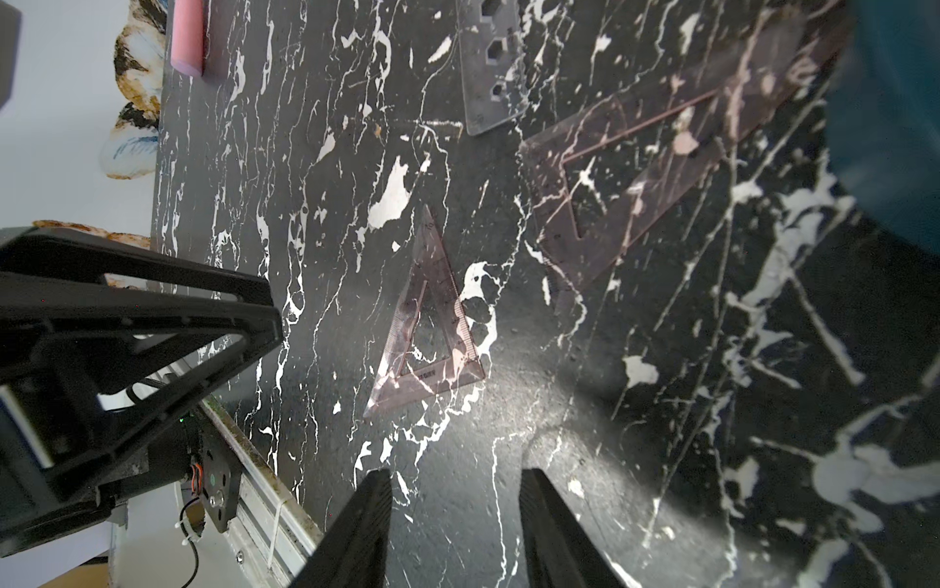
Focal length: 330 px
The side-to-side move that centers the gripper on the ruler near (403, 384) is 3.2 centimetres to the left.
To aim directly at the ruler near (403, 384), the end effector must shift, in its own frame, down.
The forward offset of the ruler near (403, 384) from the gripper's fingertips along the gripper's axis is 8.2 centimetres.
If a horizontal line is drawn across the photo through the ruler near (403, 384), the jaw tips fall below it.
